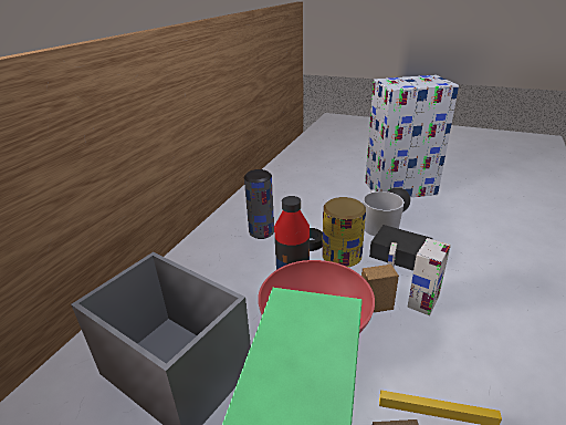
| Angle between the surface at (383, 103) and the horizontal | 90 deg |
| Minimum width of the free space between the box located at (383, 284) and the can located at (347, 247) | 8.4 centimetres |
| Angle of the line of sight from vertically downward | 59 deg |
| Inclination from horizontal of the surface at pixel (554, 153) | 0 deg |
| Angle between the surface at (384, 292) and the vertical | 0 deg |
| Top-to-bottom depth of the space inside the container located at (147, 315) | 12.3 centimetres |
